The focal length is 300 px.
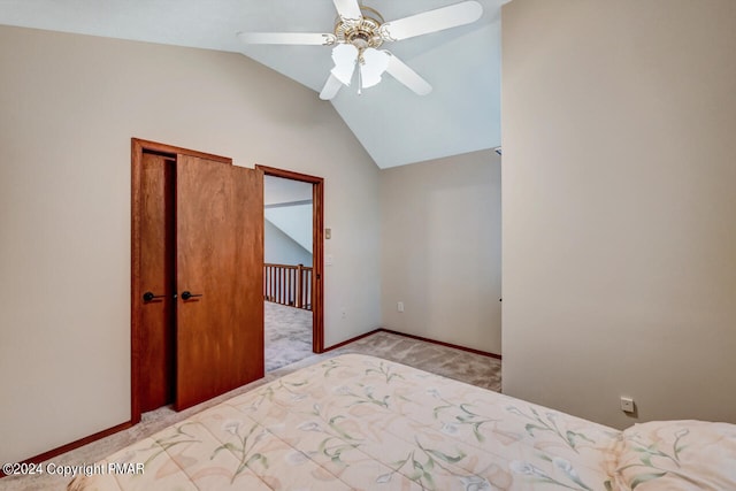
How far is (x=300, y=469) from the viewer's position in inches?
35.0

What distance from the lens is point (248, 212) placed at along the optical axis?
2.67 m

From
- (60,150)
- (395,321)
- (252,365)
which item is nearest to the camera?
(60,150)

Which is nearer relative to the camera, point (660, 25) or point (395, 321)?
point (660, 25)

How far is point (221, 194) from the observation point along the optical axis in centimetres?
248

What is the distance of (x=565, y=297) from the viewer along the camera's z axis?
1.88 meters

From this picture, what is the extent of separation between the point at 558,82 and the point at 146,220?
9.91ft

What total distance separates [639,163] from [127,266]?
324 cm

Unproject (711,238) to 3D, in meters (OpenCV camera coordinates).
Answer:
(1.73, -0.03, 1.50)

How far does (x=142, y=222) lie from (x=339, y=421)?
2087 millimetres

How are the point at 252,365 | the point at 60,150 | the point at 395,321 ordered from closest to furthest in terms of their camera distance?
the point at 60,150, the point at 252,365, the point at 395,321

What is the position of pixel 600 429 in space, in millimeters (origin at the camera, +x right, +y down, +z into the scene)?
(833, 659, 1065)

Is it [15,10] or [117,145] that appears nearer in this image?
[15,10]

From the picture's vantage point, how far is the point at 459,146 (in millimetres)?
3471

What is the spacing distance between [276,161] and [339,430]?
2546mm

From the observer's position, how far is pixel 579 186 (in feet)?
5.96

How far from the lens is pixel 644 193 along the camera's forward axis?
1637 millimetres

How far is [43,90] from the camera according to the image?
174cm

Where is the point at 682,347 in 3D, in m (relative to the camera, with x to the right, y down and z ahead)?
(1.66, 0.54, 1.57)

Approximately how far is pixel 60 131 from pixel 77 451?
1.94 metres

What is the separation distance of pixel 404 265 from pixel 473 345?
1315 mm

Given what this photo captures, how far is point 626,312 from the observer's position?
67.0 inches

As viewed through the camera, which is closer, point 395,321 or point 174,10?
point 174,10
